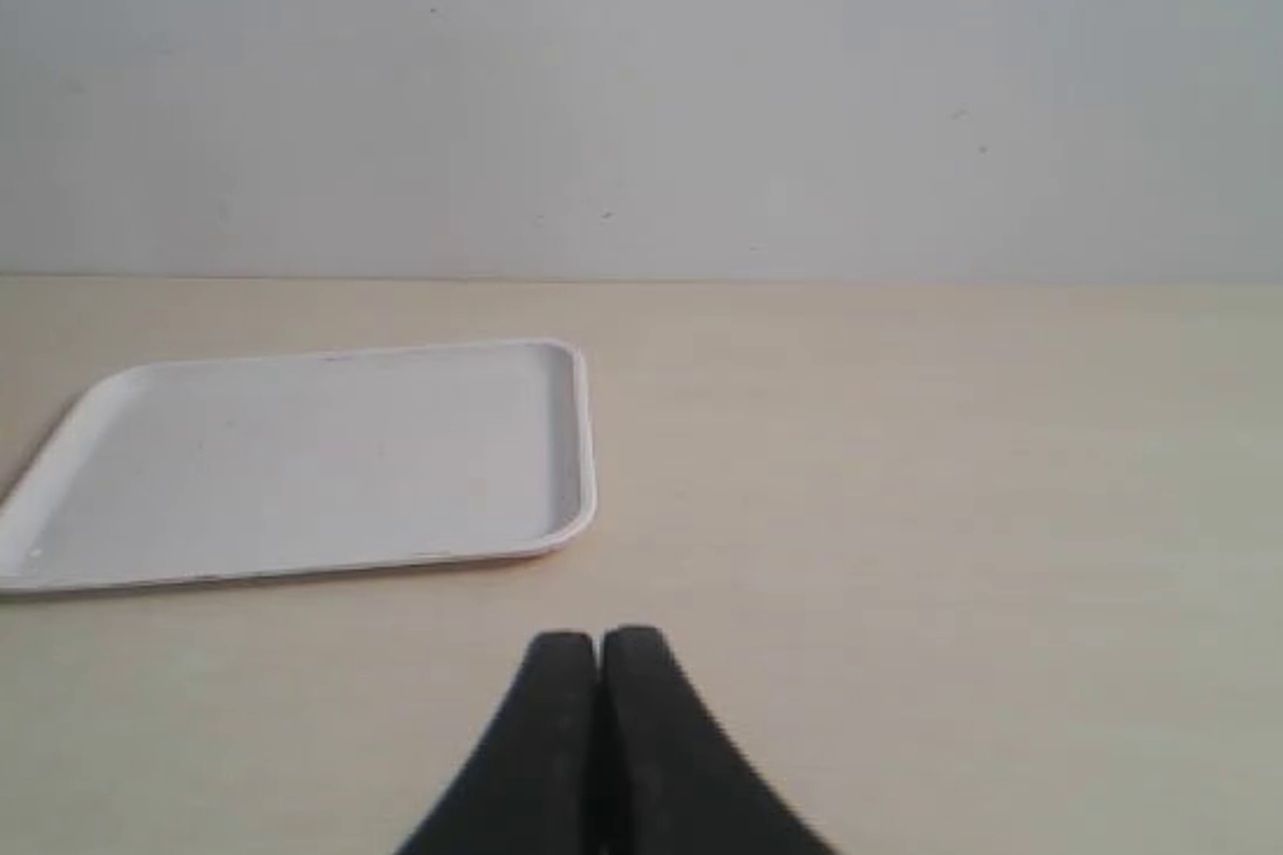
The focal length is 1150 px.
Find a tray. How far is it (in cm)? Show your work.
Position in the image: (303, 462)
Opposite edges: (16, 484), (590, 443)
Span in pixels = sqrt((590 - 16)^2 + (484 - 443)^2) = 575 px
Real span ≈ 26.6 cm
Depth = focal length * real span / span in pixels = 1150 * 26.6 / 575 = 53.2 cm
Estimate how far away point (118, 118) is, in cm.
72.9
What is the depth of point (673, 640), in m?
0.428
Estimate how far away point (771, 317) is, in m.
0.668
